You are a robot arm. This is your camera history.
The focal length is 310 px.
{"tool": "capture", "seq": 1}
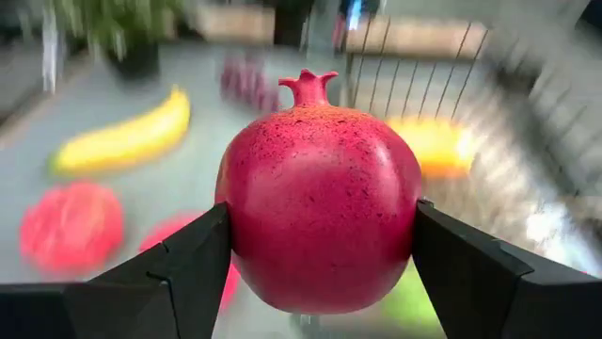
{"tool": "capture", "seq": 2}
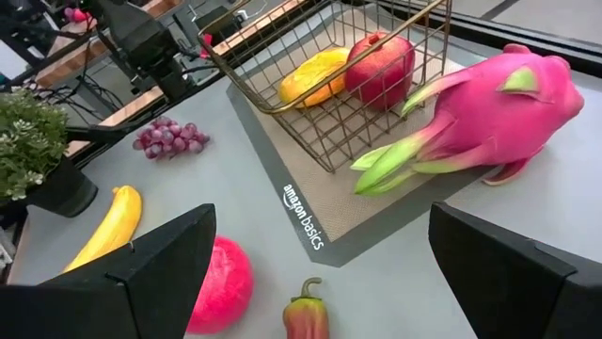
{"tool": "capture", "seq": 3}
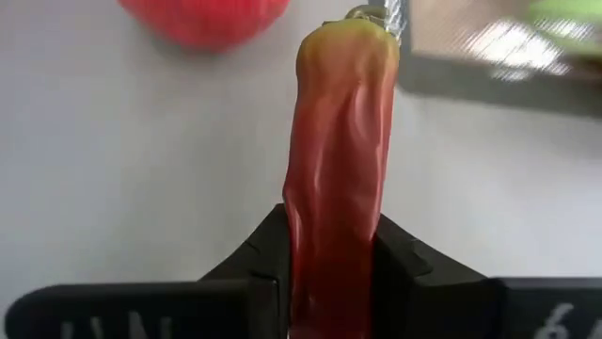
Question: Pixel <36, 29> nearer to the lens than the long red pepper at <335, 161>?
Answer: No.

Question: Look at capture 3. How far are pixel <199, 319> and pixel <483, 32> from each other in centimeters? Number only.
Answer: 21.9

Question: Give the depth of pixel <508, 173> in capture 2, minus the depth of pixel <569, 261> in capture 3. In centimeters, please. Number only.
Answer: 9.0

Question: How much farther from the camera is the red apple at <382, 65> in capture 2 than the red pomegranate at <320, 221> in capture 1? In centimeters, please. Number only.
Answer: 22.0

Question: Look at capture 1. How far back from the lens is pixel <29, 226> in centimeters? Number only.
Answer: 25.5

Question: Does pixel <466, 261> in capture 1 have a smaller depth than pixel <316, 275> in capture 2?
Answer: Yes.

